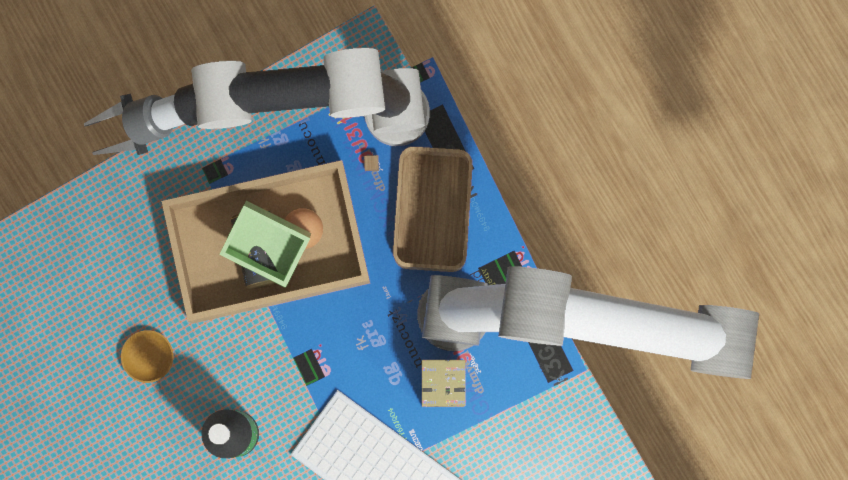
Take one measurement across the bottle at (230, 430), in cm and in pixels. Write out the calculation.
Real size ≈ 7.2 cm
Edge pixels: (230, 410), (230, 457)
Size in the image = 457 - 410 = 47 px
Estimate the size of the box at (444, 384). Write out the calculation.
Real size ≈ 7.1 cm
Edge pixels: (444, 360), (444, 406)
Size in the image = 406 - 360 = 46 px
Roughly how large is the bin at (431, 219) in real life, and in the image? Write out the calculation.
Real size ≈ 20.7 cm
Edge pixels: (428, 270), (437, 148)
Size in the image = sqrt((437 - 428)^2 + (270 - 148)^2) = 122 px
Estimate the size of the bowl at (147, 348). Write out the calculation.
Real size ≈ 8.5 cm
Edge pixels: (147, 330), (147, 382)
Size in the image = 382 - 330 = 52 px
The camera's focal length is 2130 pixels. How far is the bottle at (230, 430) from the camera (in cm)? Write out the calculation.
Depth = focal length * real size / size in the image = 2130 * 7.2 / 47 = 326.3 cm
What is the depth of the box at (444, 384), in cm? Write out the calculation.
Depth = focal length * real size / size in the image = 2130 * 7.1 / 46 = 328.8 cm
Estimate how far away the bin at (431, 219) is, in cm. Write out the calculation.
Depth = focal length * real size / size in the image = 2130 * 20.7 / 122 = 361.4 cm
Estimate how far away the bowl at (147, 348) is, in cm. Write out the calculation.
Depth = focal length * real size / size in the image = 2130 * 8.5 / 52 = 348.2 cm
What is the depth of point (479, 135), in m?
4.449
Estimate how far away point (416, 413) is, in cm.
349.7
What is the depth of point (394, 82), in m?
3.293
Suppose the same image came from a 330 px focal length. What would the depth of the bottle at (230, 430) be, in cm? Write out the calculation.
Depth = focal length * real size / size in the image = 330 * 7.2 / 47 = 50.6 cm
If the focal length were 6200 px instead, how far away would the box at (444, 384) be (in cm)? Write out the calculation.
Depth = focal length * real size / size in the image = 6200 * 7.1 / 46 = 957.0 cm
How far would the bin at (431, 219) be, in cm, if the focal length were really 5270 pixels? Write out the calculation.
Depth = focal length * real size / size in the image = 5270 * 20.7 / 122 = 894.2 cm
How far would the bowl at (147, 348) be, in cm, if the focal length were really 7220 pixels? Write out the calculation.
Depth = focal length * real size / size in the image = 7220 * 8.5 / 52 = 1180.2 cm
